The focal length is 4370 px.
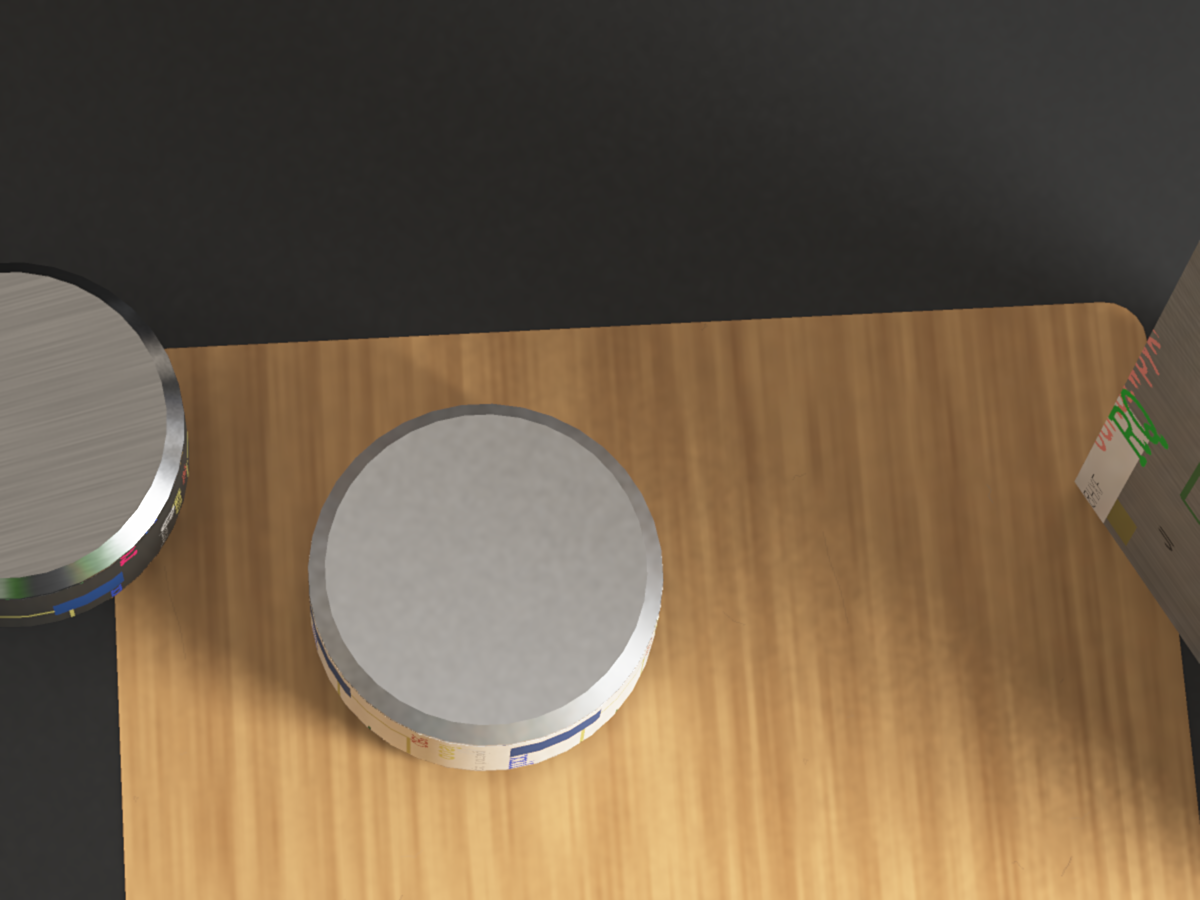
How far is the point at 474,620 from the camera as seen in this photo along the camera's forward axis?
1.038 m

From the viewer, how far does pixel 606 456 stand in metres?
1.054

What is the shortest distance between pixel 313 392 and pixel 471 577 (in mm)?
78

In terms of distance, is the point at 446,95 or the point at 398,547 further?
the point at 446,95

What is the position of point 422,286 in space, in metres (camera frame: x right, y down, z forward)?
(-0.045, -0.041, 1.100)

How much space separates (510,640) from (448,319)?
10.0 centimetres

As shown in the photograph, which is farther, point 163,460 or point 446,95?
point 446,95

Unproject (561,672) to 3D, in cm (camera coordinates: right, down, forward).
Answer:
(-0.9, 5.3, 103.5)

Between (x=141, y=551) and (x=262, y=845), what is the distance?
0.252 ft

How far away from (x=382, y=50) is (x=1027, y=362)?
0.600ft

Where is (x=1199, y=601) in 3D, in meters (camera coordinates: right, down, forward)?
(0.144, 0.037, 1.052)

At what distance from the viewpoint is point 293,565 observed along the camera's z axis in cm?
107.6

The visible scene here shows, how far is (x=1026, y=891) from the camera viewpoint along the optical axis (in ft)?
3.480

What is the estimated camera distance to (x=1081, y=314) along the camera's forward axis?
1105mm

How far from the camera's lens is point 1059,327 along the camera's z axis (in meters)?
1.104

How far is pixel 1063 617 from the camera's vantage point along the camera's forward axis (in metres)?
1.081

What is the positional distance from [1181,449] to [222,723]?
24.3cm

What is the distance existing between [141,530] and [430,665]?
0.077 meters

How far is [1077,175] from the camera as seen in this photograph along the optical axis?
1.116m

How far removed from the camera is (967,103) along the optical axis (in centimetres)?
112.1
